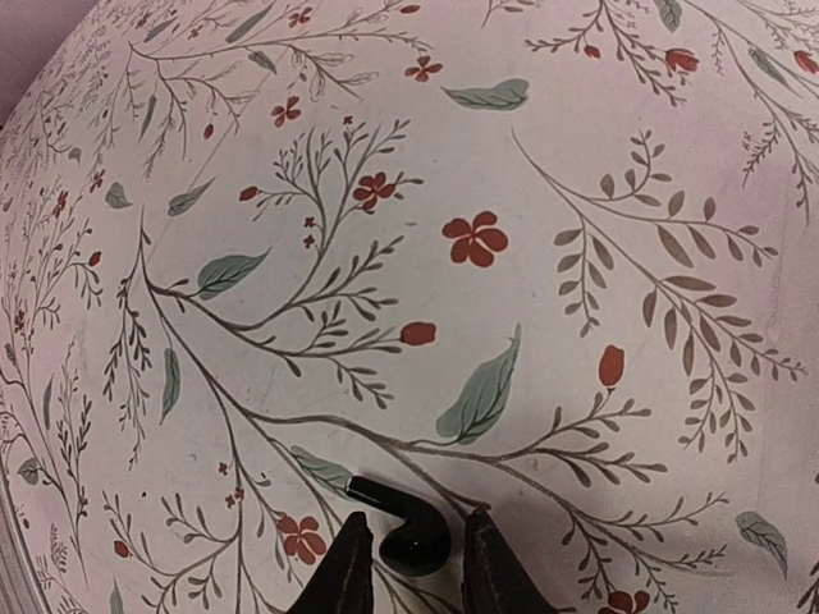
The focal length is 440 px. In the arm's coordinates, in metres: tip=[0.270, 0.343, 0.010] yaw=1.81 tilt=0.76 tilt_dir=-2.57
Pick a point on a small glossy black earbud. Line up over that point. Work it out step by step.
Small glossy black earbud: at (416, 549)
Spot straight below the gripper: (422, 523)
Gap right in the image ≈ -0.002 m
Gap up in the image ≈ -0.007 m
Image right, in the arm's axes = (cos(yaw), sin(yaw)) = (cos(1.81), sin(1.81)) = (-0.237, 0.972)
Image up, in the arm's axes = (-sin(yaw), cos(yaw)) = (-0.972, -0.237)
Move = gap right · image right + gap up · image up = -0.002 · (-0.237, 0.972) + (-0.007) · (-0.972, -0.237) = (0.007, 0.000) m
New position = tip + move = (0.270, 0.343) + (0.007, 0.000) = (0.277, 0.343) m
Distance to move = √(0.007² + 0.000²) = 0.007 m
Lined up already (within 0.02 m)? 0.007 < 0.02, so yes
